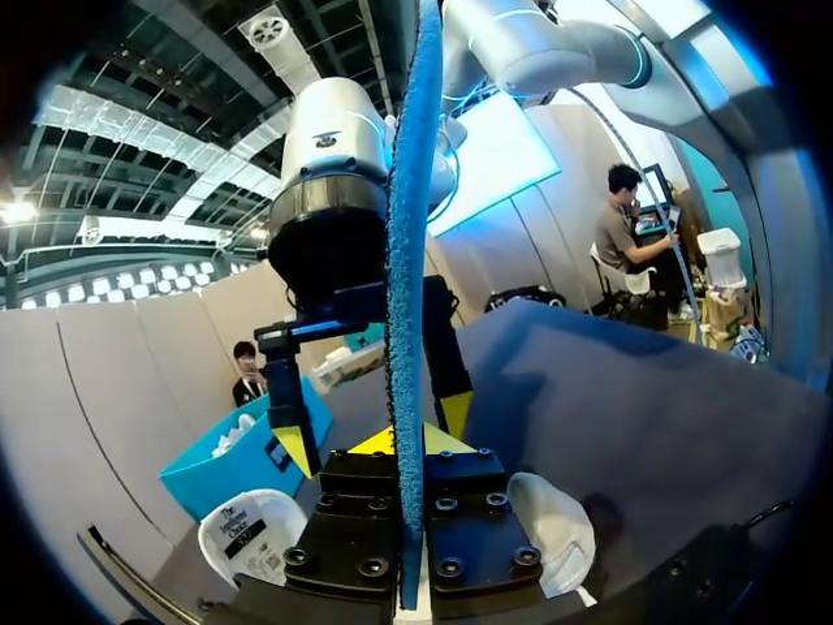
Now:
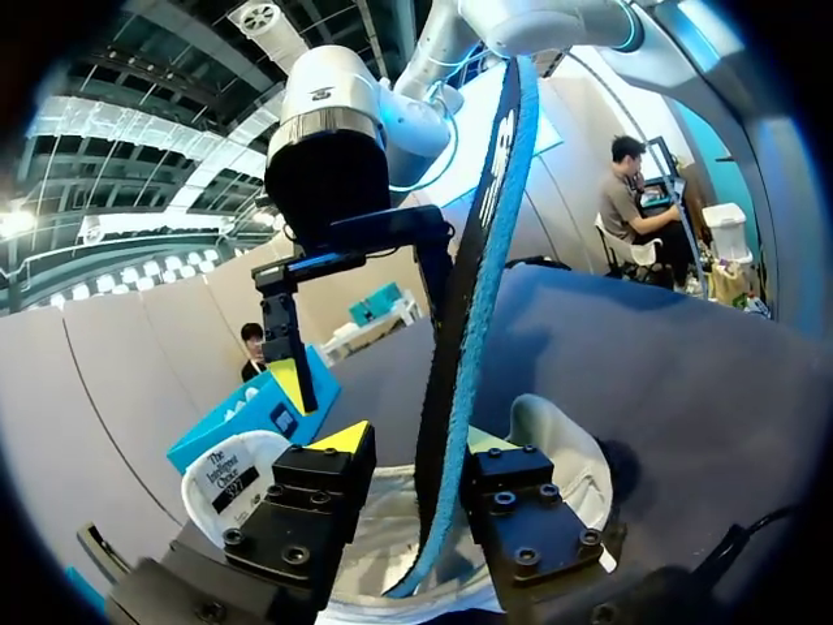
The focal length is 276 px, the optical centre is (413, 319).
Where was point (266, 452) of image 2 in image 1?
[272, 508]
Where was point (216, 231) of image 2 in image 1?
[213, 244]
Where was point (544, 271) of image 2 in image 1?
[539, 308]
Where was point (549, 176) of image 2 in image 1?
[546, 206]
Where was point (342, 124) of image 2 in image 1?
[349, 199]
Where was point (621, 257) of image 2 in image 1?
[615, 286]
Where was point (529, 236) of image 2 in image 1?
[524, 266]
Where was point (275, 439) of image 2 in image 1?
[279, 497]
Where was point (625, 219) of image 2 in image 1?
[620, 249]
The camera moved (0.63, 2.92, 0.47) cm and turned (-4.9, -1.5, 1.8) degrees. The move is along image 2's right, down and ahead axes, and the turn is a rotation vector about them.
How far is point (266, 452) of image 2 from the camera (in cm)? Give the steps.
Same point in image 1: (272, 508)
Lens distortion: too large to triangulate
Depth by eye ≈ 12.0 cm
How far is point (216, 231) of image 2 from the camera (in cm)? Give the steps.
Same point in image 1: (213, 244)
Lens distortion: too large to triangulate
Depth by eye ≈ 526.7 cm
